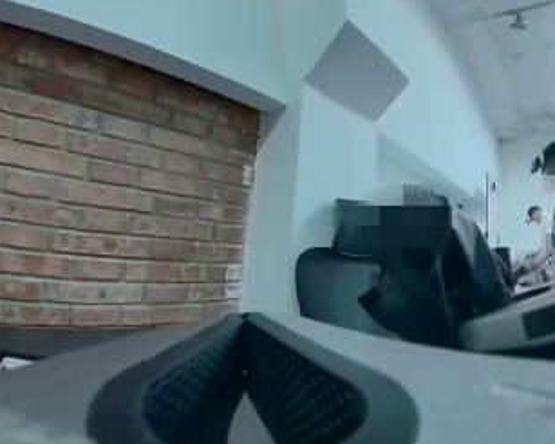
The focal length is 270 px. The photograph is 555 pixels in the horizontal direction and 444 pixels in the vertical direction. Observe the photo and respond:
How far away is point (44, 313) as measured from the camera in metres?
0.467

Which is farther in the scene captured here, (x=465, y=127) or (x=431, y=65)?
(x=465, y=127)

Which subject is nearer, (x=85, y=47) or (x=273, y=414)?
(x=273, y=414)

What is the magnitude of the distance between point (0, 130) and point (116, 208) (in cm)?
31.3

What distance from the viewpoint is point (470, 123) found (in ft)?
7.574

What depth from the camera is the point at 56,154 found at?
0.455 meters

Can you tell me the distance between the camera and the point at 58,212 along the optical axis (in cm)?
47.5

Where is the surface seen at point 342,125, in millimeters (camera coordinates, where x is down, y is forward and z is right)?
(-291, 805, 207)

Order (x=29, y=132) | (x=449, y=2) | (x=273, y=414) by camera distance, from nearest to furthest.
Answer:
(x=273, y=414) < (x=29, y=132) < (x=449, y=2)

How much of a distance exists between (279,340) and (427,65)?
201.5 centimetres

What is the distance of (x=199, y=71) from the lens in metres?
0.549

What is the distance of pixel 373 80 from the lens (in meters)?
0.769

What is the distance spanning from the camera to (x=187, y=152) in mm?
670

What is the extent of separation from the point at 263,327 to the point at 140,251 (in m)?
0.606

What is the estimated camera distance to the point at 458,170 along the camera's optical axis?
1866 millimetres

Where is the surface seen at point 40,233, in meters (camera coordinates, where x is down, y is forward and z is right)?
(0.046, 0.452, -0.493)

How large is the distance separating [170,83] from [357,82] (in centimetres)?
55.1

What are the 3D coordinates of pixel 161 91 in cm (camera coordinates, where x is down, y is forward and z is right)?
(-33.3, 60.0, -29.3)

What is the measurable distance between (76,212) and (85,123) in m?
0.204

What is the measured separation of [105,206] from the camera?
1.787 feet

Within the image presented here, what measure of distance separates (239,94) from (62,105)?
447mm

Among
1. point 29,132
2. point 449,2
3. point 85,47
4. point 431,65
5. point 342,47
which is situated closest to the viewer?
point 29,132

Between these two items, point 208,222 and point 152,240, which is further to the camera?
point 208,222
